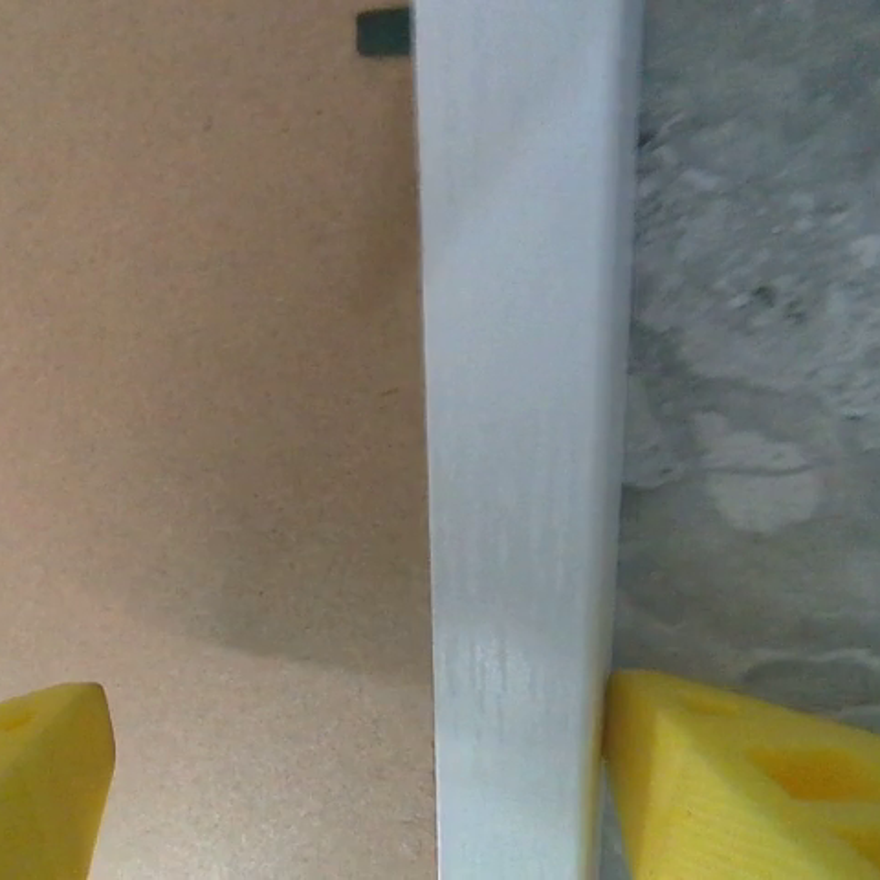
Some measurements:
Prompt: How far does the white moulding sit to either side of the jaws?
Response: Right 17 mm

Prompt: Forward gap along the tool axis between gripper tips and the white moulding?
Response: Roughly 8 mm

